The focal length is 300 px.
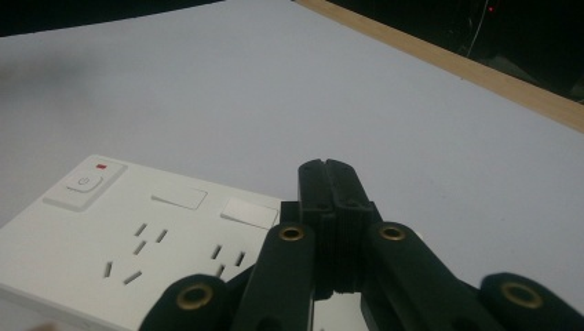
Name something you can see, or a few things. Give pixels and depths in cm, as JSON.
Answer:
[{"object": "power button", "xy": [84, 184], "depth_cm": 17.7}, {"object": "strip", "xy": [103, 235], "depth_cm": 15.5}]

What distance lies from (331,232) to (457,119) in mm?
252

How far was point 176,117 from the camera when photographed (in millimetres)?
270

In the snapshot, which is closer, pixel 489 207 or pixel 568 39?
pixel 489 207

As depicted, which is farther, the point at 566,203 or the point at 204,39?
the point at 204,39

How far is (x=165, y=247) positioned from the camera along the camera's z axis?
0.494 ft

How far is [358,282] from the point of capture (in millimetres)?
79

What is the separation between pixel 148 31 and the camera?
1.368ft

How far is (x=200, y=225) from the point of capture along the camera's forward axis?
6.31 inches

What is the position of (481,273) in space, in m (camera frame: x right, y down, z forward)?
(0.107, 0.061, 0.168)

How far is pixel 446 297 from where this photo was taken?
5.2 cm

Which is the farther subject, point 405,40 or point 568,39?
point 568,39

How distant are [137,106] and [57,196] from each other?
0.433 feet

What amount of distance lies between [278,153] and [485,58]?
6.803 ft

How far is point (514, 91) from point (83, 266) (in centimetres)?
42.1

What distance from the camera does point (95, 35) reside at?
402 millimetres

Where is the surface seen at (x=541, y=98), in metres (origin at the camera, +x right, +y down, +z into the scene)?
(0.274, -0.073, 0.325)

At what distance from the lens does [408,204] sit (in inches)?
8.00
